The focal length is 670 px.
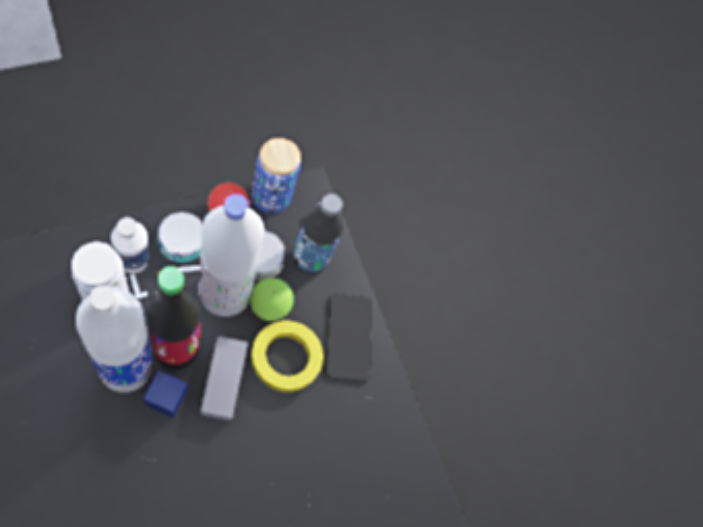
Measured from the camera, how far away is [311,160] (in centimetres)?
239.7

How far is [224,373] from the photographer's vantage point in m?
1.064

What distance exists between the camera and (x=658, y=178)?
8.762ft

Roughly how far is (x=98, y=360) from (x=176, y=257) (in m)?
0.284

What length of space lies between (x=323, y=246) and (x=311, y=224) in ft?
0.162

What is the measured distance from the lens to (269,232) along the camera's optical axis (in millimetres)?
1214

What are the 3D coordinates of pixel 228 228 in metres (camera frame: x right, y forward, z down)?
(-0.166, 0.892, -0.047)

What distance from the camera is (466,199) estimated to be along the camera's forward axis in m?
2.463

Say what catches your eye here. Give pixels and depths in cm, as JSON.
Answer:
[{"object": "can", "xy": [180, 236], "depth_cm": 113.4}, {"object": "bottle", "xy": [174, 321], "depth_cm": 89.0}]

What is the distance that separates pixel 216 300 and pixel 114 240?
7.56 inches

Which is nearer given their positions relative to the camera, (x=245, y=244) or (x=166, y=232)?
(x=245, y=244)

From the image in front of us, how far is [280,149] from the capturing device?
1124 millimetres

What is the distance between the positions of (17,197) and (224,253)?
151.7cm

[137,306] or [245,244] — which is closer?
[137,306]

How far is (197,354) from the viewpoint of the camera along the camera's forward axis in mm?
1091

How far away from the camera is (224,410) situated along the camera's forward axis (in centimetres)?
103.9

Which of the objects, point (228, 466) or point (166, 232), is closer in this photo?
point (228, 466)

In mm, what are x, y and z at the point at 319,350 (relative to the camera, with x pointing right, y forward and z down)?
(-55, 1118, 144)
